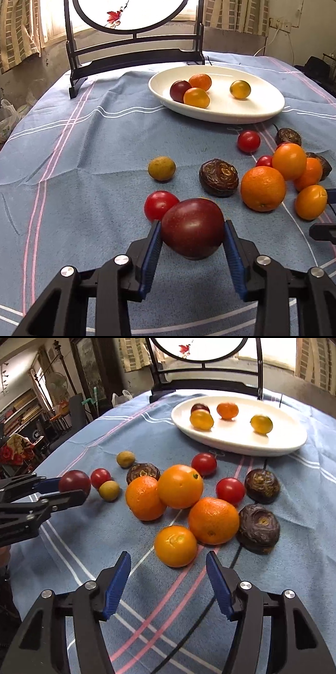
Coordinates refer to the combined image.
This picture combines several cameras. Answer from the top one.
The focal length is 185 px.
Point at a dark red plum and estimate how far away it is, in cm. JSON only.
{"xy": [192, 227], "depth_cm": 9.9}
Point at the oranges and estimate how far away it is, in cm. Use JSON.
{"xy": [289, 160], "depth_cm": 16.2}
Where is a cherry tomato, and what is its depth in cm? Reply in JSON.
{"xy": [264, 160], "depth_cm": 19.4}
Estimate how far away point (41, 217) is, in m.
0.152
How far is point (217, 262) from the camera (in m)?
0.143
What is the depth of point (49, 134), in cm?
24.3
